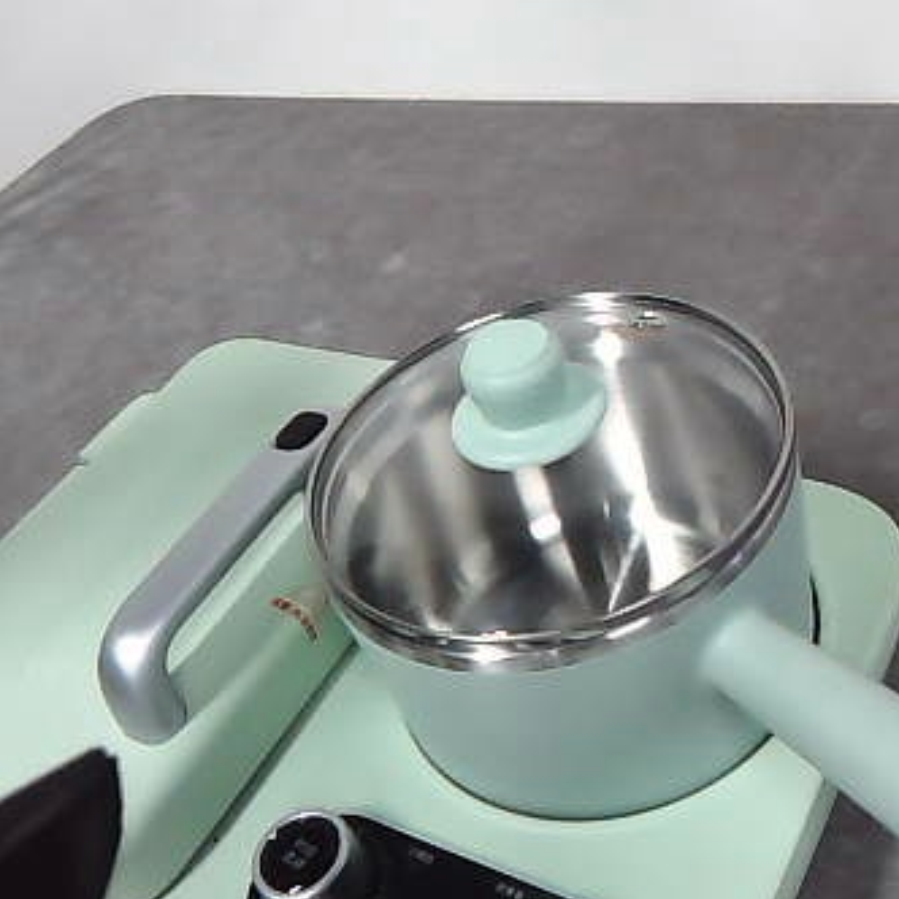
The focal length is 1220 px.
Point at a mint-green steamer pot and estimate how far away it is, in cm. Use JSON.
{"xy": [556, 515], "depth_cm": 37.1}
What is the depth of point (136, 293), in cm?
81.8
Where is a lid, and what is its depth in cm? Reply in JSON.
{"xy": [575, 461], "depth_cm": 36.7}
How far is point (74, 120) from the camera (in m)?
1.124
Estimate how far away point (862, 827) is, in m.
0.422
